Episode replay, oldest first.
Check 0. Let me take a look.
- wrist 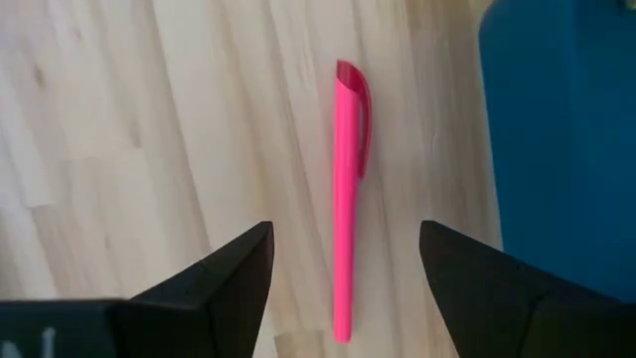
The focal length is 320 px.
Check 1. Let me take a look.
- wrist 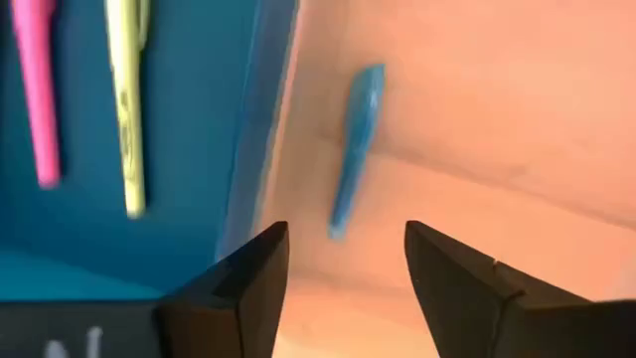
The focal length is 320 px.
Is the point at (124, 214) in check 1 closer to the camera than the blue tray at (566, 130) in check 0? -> nope
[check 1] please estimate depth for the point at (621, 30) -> ~13.5 centimeters
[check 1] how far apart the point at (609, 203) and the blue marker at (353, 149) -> ~12.7 centimeters
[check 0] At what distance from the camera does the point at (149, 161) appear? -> ~16.2 centimeters
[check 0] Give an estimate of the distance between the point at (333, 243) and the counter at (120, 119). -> ~12.3 centimeters
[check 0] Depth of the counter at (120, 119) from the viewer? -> ~16.0 centimeters
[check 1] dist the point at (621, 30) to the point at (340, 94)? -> ~12.1 centimeters
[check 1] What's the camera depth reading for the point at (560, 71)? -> ~14.1 centimeters
